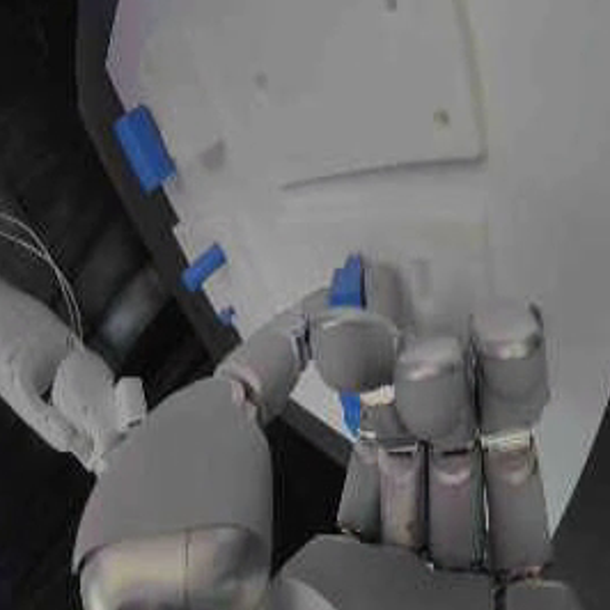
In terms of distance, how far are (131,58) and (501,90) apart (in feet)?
0.935

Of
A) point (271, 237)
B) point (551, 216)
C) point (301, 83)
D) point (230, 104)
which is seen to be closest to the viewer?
point (551, 216)

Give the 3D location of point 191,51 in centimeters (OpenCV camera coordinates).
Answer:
(-6.7, -12.1, 15.9)

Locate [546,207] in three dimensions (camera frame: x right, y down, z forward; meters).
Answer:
(0.075, -0.027, 0.079)

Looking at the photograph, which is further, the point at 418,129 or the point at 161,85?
the point at 161,85

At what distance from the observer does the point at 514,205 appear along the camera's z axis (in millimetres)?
87

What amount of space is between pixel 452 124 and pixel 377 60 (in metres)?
0.030

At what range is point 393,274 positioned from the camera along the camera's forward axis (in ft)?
0.452

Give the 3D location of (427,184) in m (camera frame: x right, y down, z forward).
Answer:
(0.045, -0.037, 0.109)

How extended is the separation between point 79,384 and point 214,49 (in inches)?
12.82

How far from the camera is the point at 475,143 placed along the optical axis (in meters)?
0.081

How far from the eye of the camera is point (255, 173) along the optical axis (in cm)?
18.7

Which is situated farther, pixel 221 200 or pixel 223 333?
pixel 223 333

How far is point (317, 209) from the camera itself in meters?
0.163

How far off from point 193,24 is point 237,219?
115 mm

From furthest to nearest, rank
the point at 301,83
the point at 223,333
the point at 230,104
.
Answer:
1. the point at 223,333
2. the point at 230,104
3. the point at 301,83

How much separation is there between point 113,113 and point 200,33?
318 mm

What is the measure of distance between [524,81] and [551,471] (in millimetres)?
151

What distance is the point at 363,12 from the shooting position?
84mm

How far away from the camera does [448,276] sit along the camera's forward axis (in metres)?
0.115

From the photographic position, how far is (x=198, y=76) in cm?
17.0

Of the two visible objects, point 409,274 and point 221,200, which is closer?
point 409,274

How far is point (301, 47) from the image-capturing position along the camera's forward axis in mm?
108
